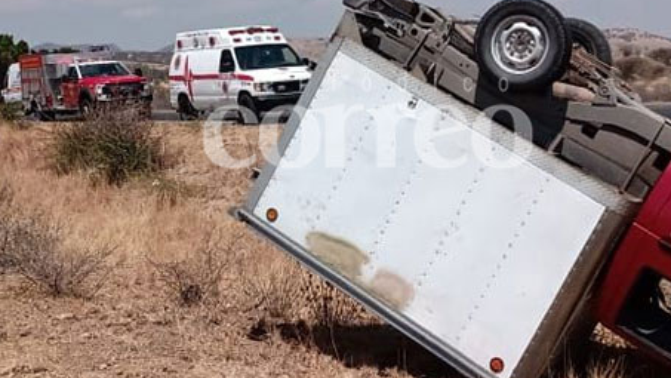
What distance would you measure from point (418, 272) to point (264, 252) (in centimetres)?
451

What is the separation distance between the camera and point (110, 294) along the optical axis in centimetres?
991

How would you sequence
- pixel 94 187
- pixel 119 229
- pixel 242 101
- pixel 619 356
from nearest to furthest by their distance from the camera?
1. pixel 619 356
2. pixel 119 229
3. pixel 94 187
4. pixel 242 101

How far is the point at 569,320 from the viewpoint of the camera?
685 cm

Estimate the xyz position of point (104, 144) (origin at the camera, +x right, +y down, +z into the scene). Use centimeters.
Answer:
(-380, -74, 1854)

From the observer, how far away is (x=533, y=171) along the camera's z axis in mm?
6812

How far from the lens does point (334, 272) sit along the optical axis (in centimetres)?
739

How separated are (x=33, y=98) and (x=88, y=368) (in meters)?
31.8

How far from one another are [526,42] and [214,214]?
8.44m

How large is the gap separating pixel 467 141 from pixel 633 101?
1223mm

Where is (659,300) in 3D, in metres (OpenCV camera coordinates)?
(2.30, 0.79, 7.96)

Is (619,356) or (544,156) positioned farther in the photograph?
(619,356)

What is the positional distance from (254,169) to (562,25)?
1256 cm

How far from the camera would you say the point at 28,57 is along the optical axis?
38532mm

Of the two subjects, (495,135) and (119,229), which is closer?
(495,135)

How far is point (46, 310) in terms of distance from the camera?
9.14m

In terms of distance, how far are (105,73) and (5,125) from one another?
30.4 feet

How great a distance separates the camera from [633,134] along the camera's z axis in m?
6.86

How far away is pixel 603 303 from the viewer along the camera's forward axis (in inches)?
270

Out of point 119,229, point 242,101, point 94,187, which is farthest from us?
point 242,101

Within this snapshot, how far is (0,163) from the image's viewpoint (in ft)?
64.3

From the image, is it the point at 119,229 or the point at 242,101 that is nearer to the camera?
the point at 119,229

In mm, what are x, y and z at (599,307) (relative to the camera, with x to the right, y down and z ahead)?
(1622, 726, 6899)
